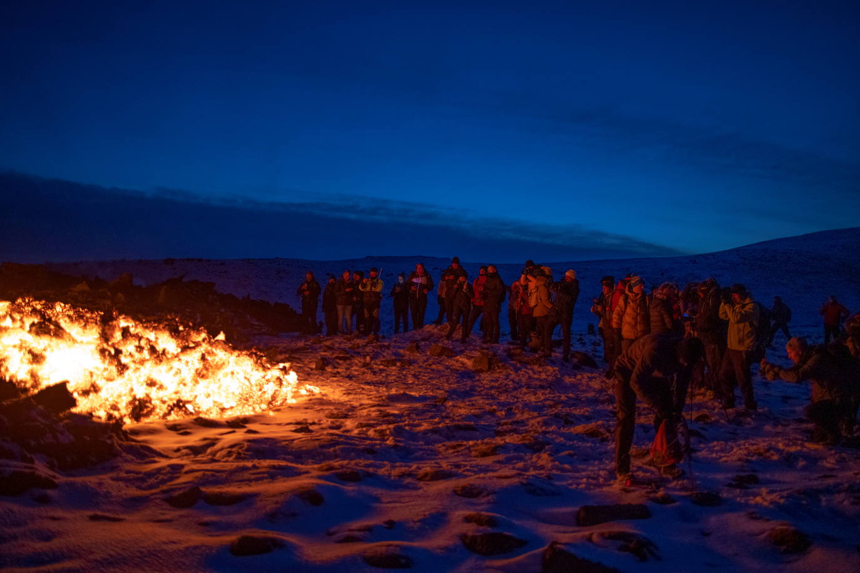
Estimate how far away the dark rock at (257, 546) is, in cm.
405.1
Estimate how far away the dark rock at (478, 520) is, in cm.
468.8
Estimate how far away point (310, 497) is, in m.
5.031
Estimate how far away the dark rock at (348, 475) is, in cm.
578.5
